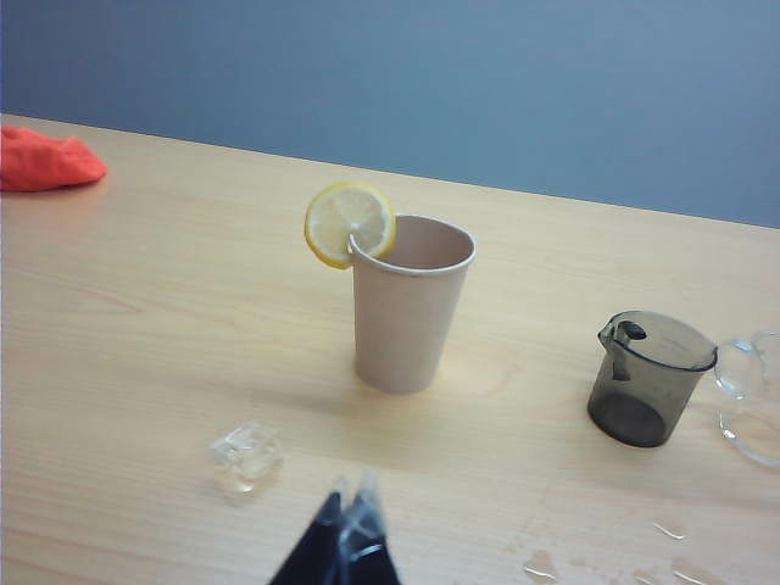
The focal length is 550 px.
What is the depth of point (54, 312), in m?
0.373
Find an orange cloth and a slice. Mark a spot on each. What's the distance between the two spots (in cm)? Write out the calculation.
Orange cloth: at (48, 160), depth ≈ 51.8 cm
Slice: at (350, 223), depth ≈ 31.5 cm
Offset in the image plane ≈ 31.2 cm
Depth offset = 51.8 − 31.5 = 20.3 cm
Total distance = √(offset in the image plane² + depth offset²) = √(31.2² + 20.3²) = 37.2 cm
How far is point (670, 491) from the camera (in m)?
0.299
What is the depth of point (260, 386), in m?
0.333
